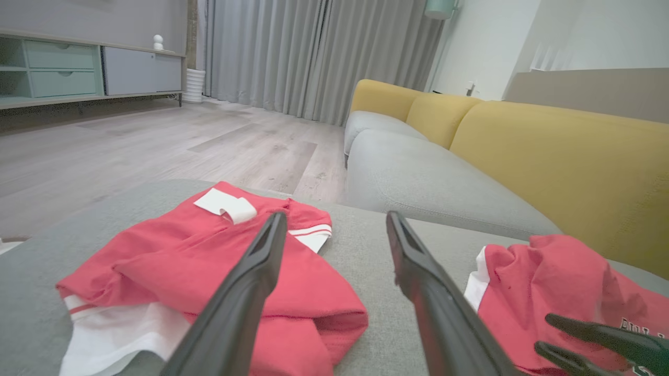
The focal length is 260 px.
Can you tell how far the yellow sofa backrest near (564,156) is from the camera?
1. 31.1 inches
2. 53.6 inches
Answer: 1
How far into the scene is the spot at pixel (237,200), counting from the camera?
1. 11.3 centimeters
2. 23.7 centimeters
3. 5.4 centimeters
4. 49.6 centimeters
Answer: 2
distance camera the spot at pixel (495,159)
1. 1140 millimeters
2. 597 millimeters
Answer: 1
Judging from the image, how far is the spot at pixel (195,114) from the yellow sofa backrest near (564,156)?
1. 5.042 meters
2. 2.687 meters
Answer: 2
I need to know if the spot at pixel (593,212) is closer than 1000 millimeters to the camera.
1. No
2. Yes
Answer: 2
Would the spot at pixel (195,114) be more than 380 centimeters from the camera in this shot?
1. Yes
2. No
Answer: 2
